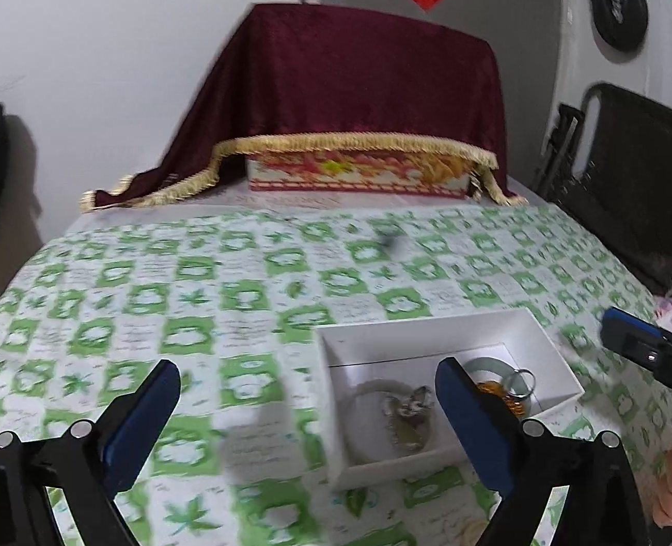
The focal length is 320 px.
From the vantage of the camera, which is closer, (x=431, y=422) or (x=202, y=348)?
(x=431, y=422)

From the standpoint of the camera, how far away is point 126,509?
0.361 feet

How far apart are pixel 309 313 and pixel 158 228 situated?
24.8cm

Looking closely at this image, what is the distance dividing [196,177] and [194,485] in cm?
42.6

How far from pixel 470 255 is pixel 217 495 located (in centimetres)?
37.4

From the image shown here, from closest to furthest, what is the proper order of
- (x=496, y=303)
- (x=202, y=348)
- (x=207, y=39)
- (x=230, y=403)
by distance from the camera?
(x=230, y=403)
(x=202, y=348)
(x=496, y=303)
(x=207, y=39)

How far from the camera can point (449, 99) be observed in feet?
1.458

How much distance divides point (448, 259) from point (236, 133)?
1.198 ft

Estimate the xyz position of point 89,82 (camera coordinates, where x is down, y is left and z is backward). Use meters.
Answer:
(-0.456, 0.566, -0.472)

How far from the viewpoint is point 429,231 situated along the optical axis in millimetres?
414

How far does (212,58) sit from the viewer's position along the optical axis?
0.533 metres

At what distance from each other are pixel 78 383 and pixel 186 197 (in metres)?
0.351

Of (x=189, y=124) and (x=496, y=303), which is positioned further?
(x=189, y=124)

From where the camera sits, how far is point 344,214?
0.432m

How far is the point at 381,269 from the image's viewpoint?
331 millimetres

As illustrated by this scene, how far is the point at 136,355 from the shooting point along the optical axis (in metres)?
0.202

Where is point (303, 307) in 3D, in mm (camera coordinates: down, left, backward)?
(30, 28, -273)

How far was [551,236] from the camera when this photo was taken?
47.7 cm

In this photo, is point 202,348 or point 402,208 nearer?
point 202,348

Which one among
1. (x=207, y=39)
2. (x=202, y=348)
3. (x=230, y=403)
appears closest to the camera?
(x=230, y=403)

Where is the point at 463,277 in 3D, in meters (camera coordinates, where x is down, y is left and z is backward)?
(0.005, -0.142, -0.334)

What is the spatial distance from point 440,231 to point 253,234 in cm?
25.0

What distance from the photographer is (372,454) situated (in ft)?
0.563
